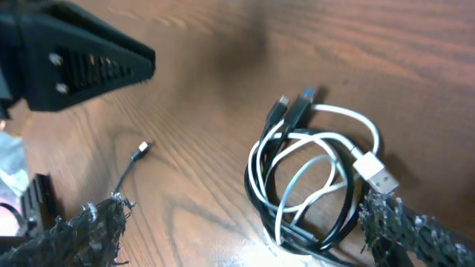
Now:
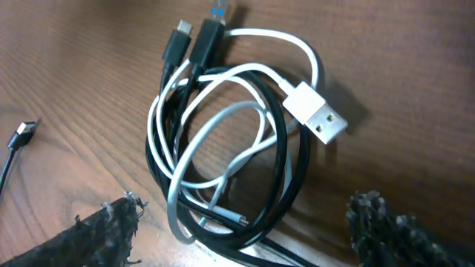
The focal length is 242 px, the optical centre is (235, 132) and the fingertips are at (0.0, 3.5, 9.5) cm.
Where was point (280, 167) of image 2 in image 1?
[347, 205]
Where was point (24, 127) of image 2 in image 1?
[145, 146]
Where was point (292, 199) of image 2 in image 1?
[351, 229]
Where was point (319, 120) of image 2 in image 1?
[378, 178]
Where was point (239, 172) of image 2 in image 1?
[312, 204]
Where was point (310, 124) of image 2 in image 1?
[372, 180]
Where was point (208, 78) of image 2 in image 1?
[296, 136]
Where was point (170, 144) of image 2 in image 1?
[263, 178]
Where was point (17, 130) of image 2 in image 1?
[139, 147]
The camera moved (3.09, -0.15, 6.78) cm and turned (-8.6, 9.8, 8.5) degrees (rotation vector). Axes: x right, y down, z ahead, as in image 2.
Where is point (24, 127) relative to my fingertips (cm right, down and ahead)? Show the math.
Match in image 1: (145, 146)
Lens distortion: small
With the camera's turn undone = (145, 146) rotated by (8.6, -9.8, -8.5) degrees = (95, 127)
Shift in x = 95 - 24 = 71 px
Pixels from centre = 95 - 235 = -140 px
Depth = (focal length * move right - pixels from centre * move ahead) / shift = (242 * 3.09 - (-140) * 6.78) / 71 = (747.78 - (-949.2)) / 71 = 1696.98 / 71 = 23.9 cm
Right of the camera: about -21.2 cm
Down from the camera: about -0.5 cm
From the fingertips = (right, down, depth) - fingertips = (-21.2, -0.5, 23.9) - (0.0, 3.5, 9.5) = (-21.2, -4.0, 14.4) cm
Is that point where the fingertips would close? no
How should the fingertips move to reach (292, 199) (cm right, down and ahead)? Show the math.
Match in image 1: (351, 229)
Lens distortion: small
With the camera's turn undone = (351, 229) rotated by (8.6, -9.8, -8.5) degrees = (309, 171)
Shift in y = 171 - 199 = -28 px
Pixels from centre = 171 - 132 = 39 px
Depth = (focal length * move down - pixels from centre * move ahead) / shift = (242 * (-0.15) - 39 * 6.78) / (-28) = (-36.3 - 264.42) / (-28) = -300.72 / (-28) = 10.7 cm
Right of the camera = (x - centre x) * depth / focal length = (292 - 235) * 10.7 / 242 = 2.5 cm
Down from the camera = (y - centre y) * depth / focal length = (199 - 132) * 10.7 / 242 = 3.0 cm
From the fingertips = (right, down, depth) - fingertips = (2.5, 3.0, 10.7) - (0.0, 3.5, 9.5) = (2.5, -0.5, 1.2) cm
Is that point where the fingertips would close? maybe
